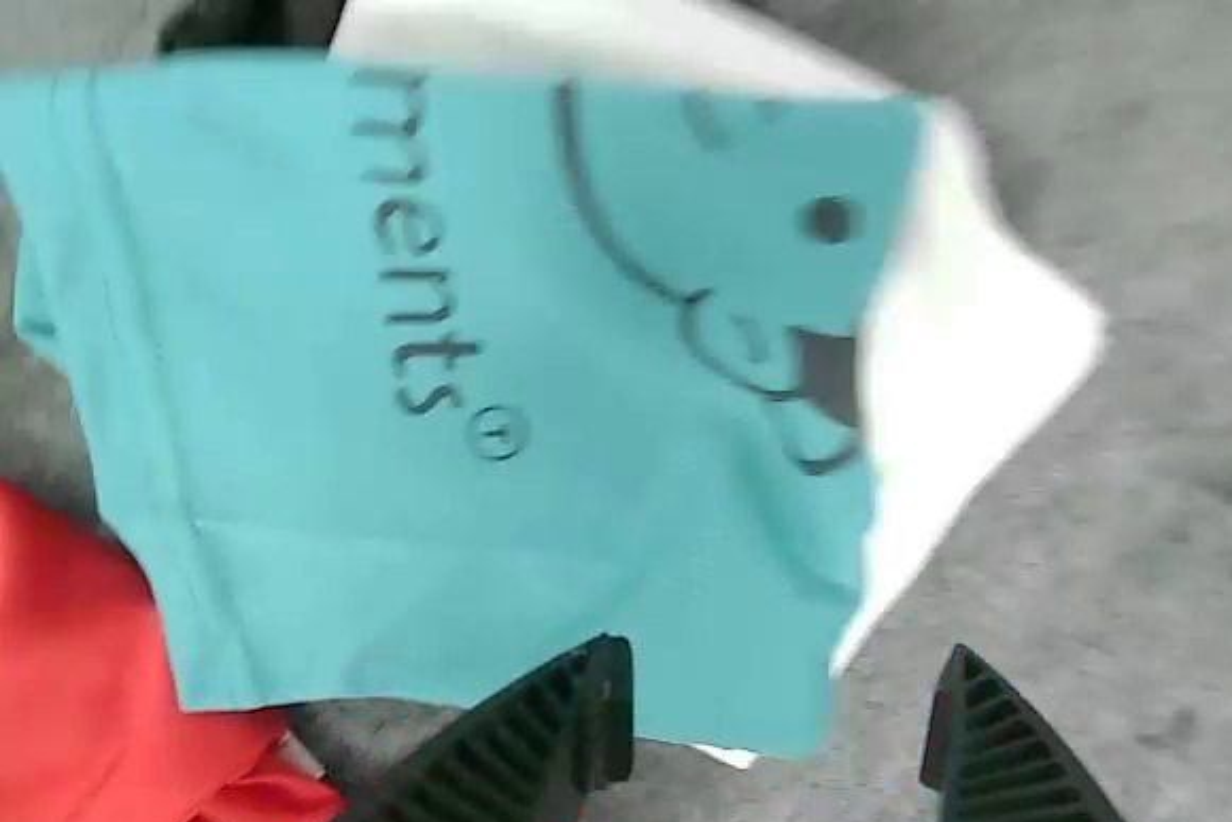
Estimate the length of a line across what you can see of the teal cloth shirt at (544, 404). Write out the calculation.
Physical size ≈ 15.5 cm
Opposite edges: (63, 369), (859, 428)
Size in pixels = sqrt((859 - 63)^2 + (428 - 369)^2) = 798 px
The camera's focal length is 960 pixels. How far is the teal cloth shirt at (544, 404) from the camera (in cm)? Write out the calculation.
Depth = focal length * physical size / size in pixels = 960 * 15.5 / 798 = 18.6 cm
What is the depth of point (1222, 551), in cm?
25.6
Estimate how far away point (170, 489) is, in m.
0.197
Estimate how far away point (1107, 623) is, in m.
0.259
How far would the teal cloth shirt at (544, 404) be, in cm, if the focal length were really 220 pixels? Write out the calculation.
Depth = focal length * physical size / size in pixels = 220 * 15.5 / 798 = 4.3 cm
